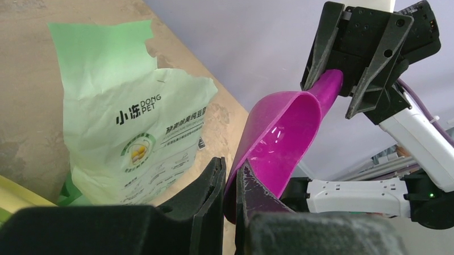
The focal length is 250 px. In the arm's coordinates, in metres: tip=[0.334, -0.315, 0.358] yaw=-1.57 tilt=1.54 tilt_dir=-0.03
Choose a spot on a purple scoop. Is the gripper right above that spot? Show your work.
Purple scoop: at (283, 144)
Where the gripper would land: (77, 254)
Offset right in the picture ≈ 0.049 m
Offset up in the picture ≈ 0.034 m
Picture right, in the arm's axes = (cos(yaw), sin(yaw)) = (cos(-1.57), sin(-1.57)) = (0.001, -1.000)
Picture up, in the arm's axes = (-sin(yaw), cos(yaw)) = (1.000, 0.001)
Move = offset right × picture right + offset up × picture up = 0.049 × (0.001, -1.000) + 0.034 × (1.000, 0.001) = (0.034, -0.049) m
Goal = tip + move = (0.334, -0.315) + (0.034, -0.049) = (0.368, -0.364) m
Length of the move = √(0.034² + (-0.049)²) = 0.060 m
Lined up (within 0.02 m)? 0.060 ≥ 0.02, so no
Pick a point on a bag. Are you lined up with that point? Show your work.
Bag: at (136, 104)
Where the gripper would land: (77, 254)
Offset right in the picture ≈ -0.043 m (as if seen from straight overhead; perspective puts the point's pixel right of the landing spot)
Offset up in the picture ≈ 0.097 m
Picture right, in the arm's axes = (cos(yaw), sin(yaw)) = (cos(-1.57), sin(-1.57)) = (0.001, -1.000)
Picture up, in the arm's axes = (-sin(yaw), cos(yaw)) = (1.000, 0.001)
Move = offset right × picture right + offset up × picture up = -0.043 × (0.001, -1.000) + 0.097 × (1.000, 0.001) = (0.097, 0.043) m
Goal = tip + move = (0.334, -0.315) + (0.097, 0.043) = (0.431, -0.272) m
Length of the move = √(0.097² + 0.043²) = 0.106 m
Lined up (within 0.02 m)? 0.106 ≥ 0.02, so no
